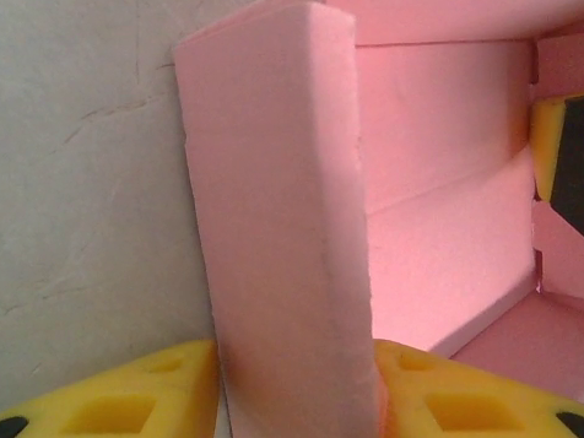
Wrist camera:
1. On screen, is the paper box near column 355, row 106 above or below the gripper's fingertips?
above
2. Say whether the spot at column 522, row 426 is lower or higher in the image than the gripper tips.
lower
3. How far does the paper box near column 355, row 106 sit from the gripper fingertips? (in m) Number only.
0.057
